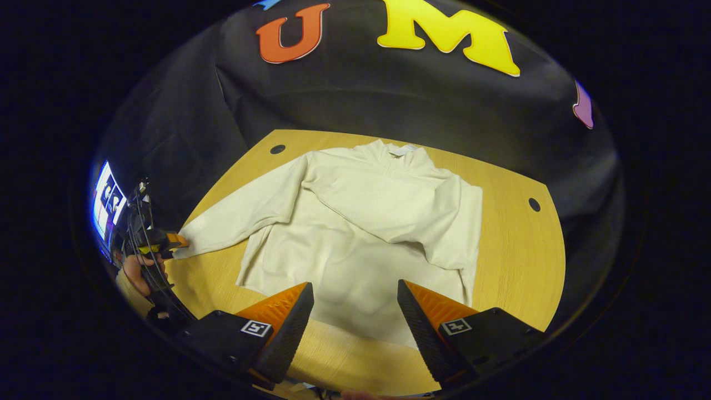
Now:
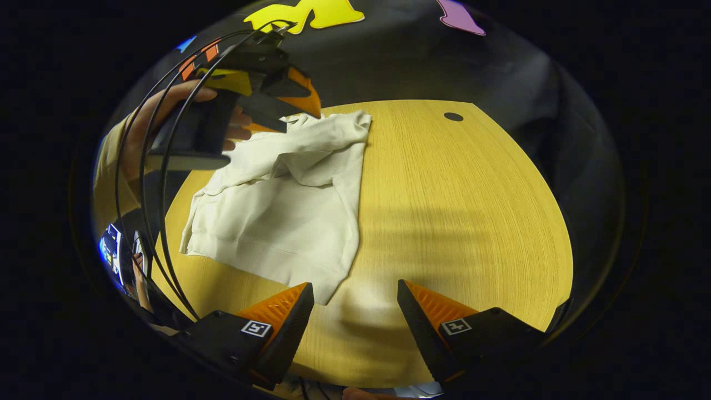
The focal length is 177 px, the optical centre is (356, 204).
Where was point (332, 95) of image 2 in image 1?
[439, 136]
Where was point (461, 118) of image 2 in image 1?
[538, 205]
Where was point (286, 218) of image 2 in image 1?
hidden
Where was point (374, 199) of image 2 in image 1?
[479, 287]
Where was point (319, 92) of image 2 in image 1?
[430, 128]
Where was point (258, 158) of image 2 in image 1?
[360, 196]
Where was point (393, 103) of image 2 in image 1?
[490, 167]
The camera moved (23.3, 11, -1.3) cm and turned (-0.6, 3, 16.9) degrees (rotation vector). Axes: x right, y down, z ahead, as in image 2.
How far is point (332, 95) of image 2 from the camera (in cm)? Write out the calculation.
Match in image 1: (439, 136)
Lens distortion: too large to triangulate
Depth ≈ 48.1 cm
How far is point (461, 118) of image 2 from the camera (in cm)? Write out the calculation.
Match in image 1: (538, 205)
Lens distortion: too large to triangulate
Depth ≈ 37.2 cm
